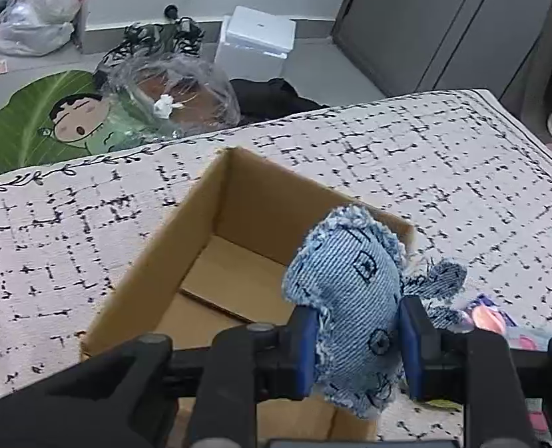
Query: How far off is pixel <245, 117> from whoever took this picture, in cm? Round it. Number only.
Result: 125
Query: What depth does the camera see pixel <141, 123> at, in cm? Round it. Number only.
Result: 111
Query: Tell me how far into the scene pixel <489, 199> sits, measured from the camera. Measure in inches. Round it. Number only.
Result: 21
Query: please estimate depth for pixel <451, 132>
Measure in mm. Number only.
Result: 606
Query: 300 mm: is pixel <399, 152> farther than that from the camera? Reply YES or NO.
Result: YES
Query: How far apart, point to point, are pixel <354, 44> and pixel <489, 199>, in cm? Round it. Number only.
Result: 126
